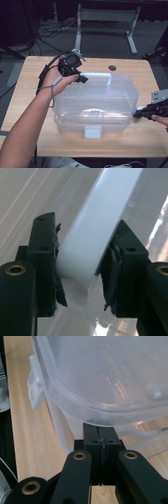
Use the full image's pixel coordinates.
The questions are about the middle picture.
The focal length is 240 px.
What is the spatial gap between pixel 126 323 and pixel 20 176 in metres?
0.260

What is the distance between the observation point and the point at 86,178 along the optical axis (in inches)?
14.54

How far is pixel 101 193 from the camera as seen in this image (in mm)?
97

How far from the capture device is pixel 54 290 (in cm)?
9.0

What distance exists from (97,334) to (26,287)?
259 millimetres

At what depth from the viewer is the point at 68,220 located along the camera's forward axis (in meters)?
0.345

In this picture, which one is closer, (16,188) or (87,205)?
(87,205)

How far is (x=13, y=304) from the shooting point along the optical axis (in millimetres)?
62

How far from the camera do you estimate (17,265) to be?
79 mm

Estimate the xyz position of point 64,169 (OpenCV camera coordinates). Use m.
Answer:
(-0.032, -0.130, 0.368)

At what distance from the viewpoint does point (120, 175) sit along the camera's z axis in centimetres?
9.9

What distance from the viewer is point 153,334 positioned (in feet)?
0.260

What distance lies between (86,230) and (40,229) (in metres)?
0.022

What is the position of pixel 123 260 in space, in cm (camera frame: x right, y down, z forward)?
(1.3, 0.3, 8.5)

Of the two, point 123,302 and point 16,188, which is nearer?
point 123,302

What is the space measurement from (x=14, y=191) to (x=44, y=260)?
292 millimetres

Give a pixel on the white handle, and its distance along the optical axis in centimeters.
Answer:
[123,176], 9.9 centimeters
